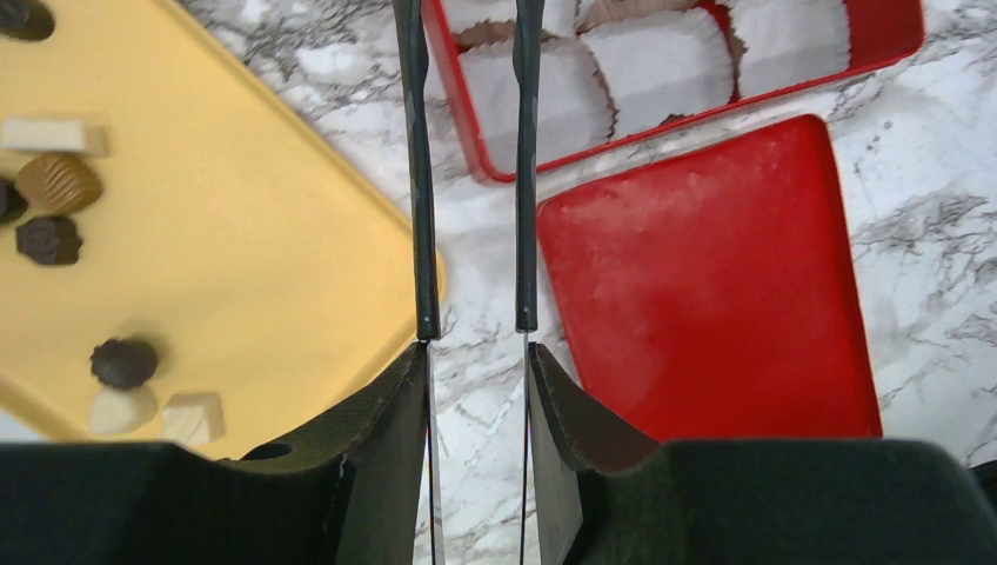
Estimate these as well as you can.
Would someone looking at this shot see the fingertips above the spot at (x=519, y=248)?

No

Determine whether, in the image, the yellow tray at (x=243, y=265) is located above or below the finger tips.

Above

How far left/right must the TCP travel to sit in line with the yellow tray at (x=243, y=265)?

13.9 centimetres left

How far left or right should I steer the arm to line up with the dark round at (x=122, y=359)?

19.1 centimetres left

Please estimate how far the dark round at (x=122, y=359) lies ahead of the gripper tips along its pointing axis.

Around 6.1 centimetres

